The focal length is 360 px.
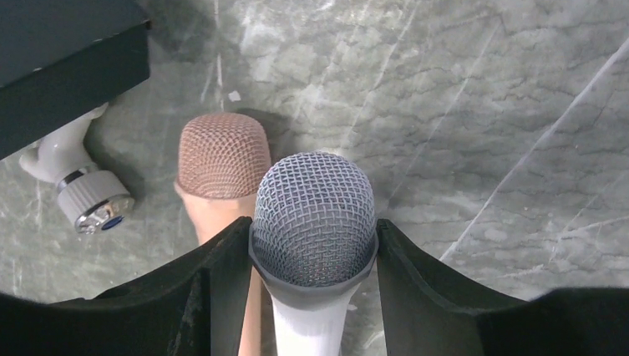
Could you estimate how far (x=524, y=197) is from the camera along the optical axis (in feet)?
0.53

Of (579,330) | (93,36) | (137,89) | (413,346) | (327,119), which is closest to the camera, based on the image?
(579,330)

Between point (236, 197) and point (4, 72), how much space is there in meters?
0.10

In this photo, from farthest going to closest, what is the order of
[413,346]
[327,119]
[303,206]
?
[327,119], [303,206], [413,346]

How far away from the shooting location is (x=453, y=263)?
0.19 m

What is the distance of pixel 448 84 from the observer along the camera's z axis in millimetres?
156

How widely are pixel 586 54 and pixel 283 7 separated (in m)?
0.13

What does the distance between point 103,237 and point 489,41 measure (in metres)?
0.30

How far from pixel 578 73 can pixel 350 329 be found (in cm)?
18.5

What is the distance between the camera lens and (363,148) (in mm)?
181

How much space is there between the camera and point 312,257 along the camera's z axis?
0.399 feet

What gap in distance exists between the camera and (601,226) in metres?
0.15

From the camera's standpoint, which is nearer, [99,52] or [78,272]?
[99,52]

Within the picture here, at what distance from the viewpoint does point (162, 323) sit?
6.9cm

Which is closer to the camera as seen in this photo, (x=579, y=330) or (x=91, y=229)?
(x=579, y=330)

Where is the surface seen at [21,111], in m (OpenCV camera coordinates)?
(-0.116, -0.026, 0.146)

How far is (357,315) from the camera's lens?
22.4 centimetres

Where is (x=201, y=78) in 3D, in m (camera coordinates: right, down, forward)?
(-0.062, -0.055, 0.203)

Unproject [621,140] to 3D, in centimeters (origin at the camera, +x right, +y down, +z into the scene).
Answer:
(12.2, -1.5, 13.8)

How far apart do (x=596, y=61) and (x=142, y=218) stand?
0.28 metres

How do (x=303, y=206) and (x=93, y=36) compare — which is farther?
(x=93, y=36)

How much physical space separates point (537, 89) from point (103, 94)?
0.20 meters

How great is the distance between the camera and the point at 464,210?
0.568ft
